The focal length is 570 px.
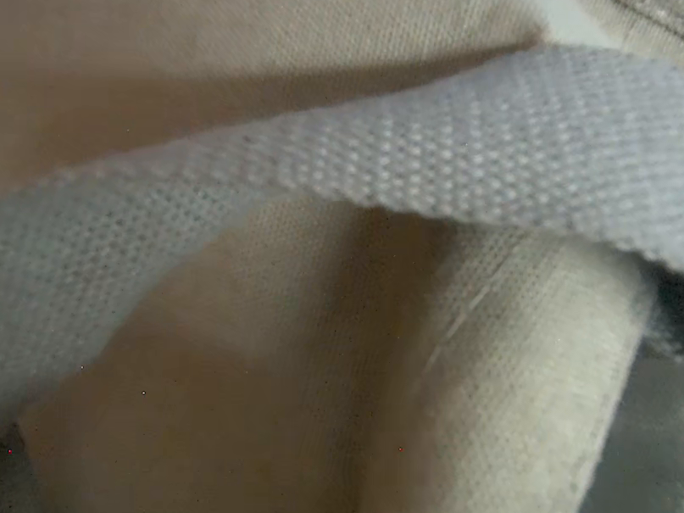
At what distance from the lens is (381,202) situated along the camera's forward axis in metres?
0.062

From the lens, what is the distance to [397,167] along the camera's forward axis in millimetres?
61

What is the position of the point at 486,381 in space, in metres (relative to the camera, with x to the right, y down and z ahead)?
(0.017, 0.014, 0.066)

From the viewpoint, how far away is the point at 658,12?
10.3 cm

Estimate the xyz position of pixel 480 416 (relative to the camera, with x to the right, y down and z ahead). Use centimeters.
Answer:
(1.6, 1.8, 6.6)

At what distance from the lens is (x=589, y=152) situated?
60 millimetres

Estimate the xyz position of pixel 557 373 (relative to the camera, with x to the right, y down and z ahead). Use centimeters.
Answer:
(2.5, 1.3, 6.6)

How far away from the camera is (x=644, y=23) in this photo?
10.4cm

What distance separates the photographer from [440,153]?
0.198 ft

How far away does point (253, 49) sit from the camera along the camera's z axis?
8.8 centimetres

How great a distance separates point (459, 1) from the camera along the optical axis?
84 mm

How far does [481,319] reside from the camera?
0.218ft
